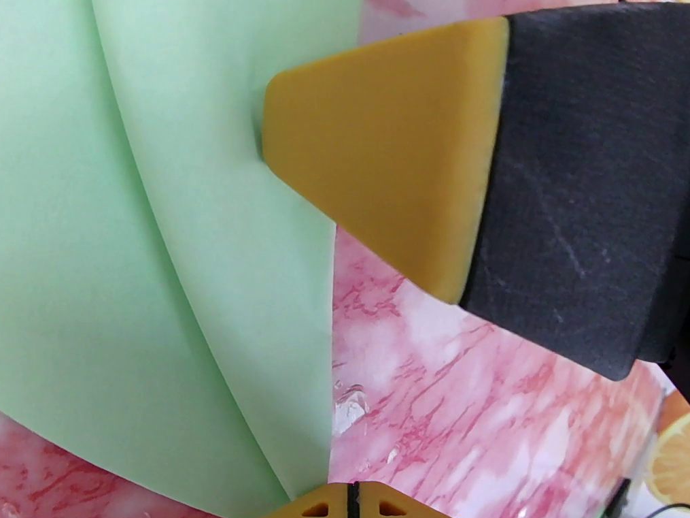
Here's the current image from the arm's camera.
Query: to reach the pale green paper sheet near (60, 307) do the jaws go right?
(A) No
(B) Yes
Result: (A)
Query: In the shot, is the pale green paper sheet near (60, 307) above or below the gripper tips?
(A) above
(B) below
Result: (A)
